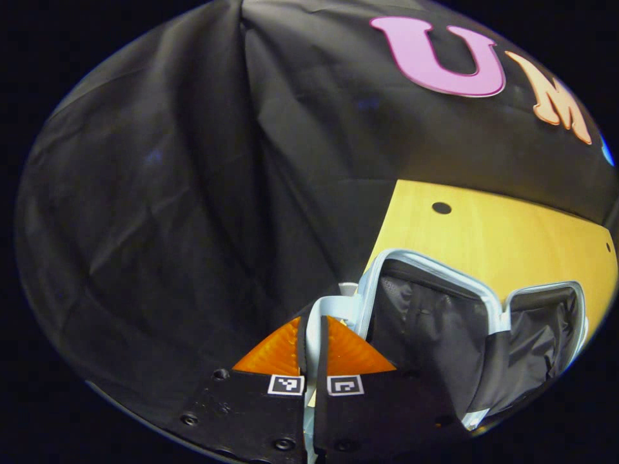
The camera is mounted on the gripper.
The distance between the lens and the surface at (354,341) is 0.10m.
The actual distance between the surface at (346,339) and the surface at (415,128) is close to 0.31m.
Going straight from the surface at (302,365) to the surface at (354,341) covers 0.04m.
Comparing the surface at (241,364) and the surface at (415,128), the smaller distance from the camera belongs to the surface at (241,364).
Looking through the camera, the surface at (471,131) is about 0.19m away.
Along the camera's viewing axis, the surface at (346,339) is 0.10m out.
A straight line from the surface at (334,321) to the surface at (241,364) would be 0.07m long.
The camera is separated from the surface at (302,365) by 0.08m.
